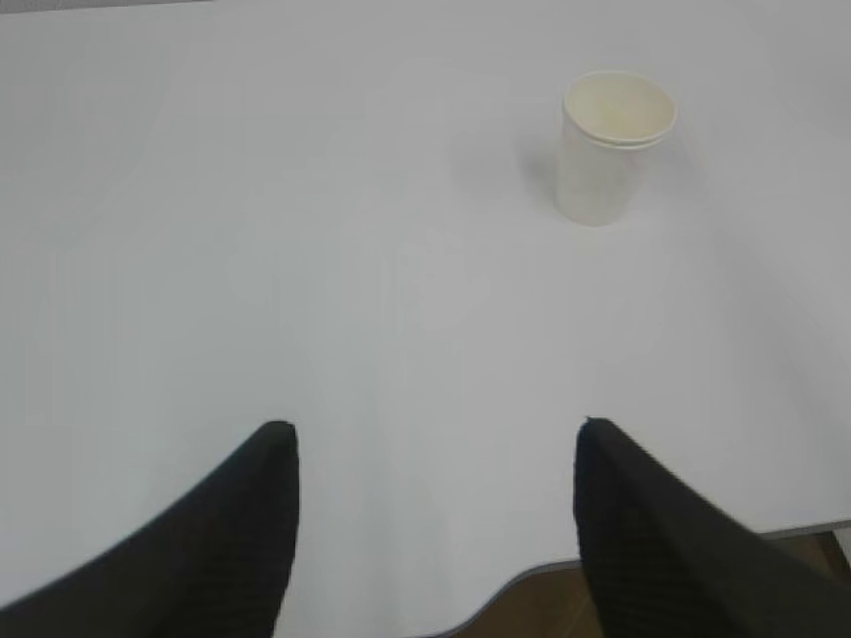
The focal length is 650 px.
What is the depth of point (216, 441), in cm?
37.1
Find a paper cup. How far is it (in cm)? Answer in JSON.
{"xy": [612, 148], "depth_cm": 40.8}
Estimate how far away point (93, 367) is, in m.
0.399
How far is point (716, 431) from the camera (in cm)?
37.7
